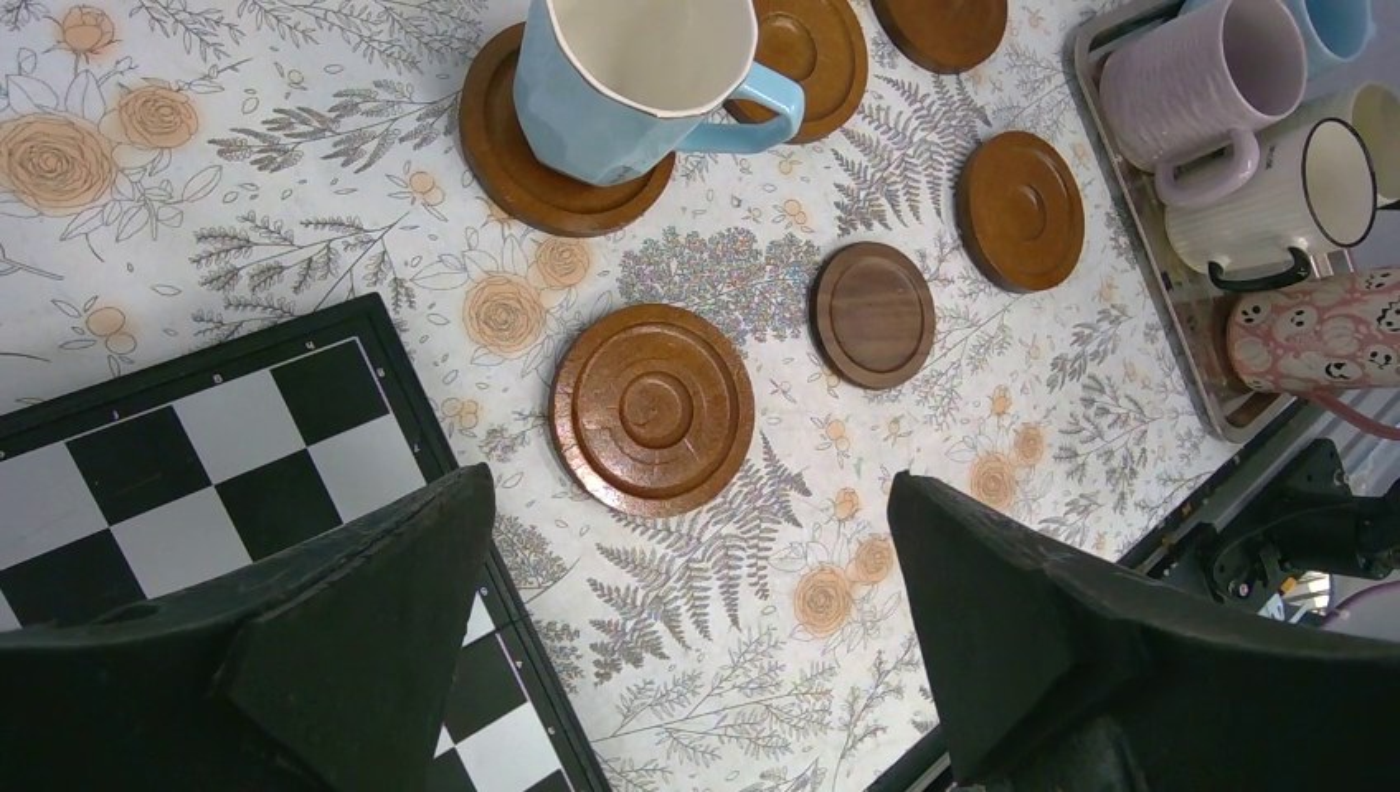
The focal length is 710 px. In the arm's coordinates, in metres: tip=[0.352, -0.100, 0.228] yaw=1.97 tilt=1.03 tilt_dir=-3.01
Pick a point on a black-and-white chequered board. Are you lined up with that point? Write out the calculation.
Black-and-white chequered board: pixel (165, 480)
Spot straight below the gripper: (524, 484)
Error right in the image ≈ -0.141 m
Error up in the image ≈ 0.001 m
Image right, in the arm's axes = (cos(yaw), sin(yaw)) = (cos(1.97), sin(1.97)) = (-0.389, 0.921)
Image up, in the arm's axes = (-sin(yaw), cos(yaw)) = (-0.921, -0.389)
Move = error right × image right + error up × image up = -0.141 × (-0.389, 0.921) + 0.001 × (-0.921, -0.389) = (0.054, -0.130) m
Goal = tip + move = (0.352, -0.100) + (0.054, -0.130) = (0.406, -0.230) m
Distance to move = √(0.054² + (-0.130)²) = 0.141 m
Lined up (within 0.02 m)? 0.141 ≥ 0.02, so no
